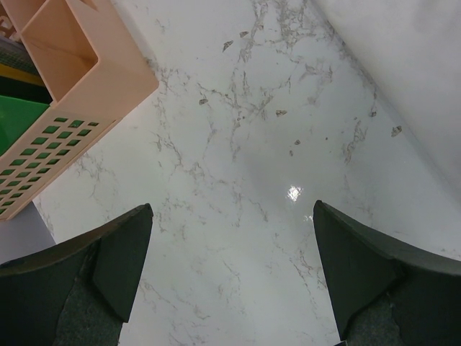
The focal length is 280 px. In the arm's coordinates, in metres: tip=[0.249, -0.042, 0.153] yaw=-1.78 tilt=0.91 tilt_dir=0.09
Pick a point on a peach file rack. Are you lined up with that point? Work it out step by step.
Peach file rack: pixel (88, 60)
Spot straight below the gripper: (283, 189)
Offset right in the picture ≈ -0.228 m
Offset up in the picture ≈ 0.151 m
Picture right, in the arm's axes = (cos(yaw), sin(yaw)) = (cos(-1.78), sin(-1.78)) = (-0.208, -0.978)
Picture up, in the arm's axes = (-sin(yaw), cos(yaw)) = (0.978, -0.208)
Move = offset right × picture right + offset up × picture up = -0.228 × (-0.208, -0.978) + 0.151 × (0.978, -0.208) = (0.195, 0.192) m
Goal = tip + move = (0.249, -0.042) + (0.195, 0.192) = (0.444, 0.150) m
Distance to move = √(0.195² + 0.192²) = 0.274 m
Lined up (within 0.02 m)? 0.274 ≥ 0.02, so no
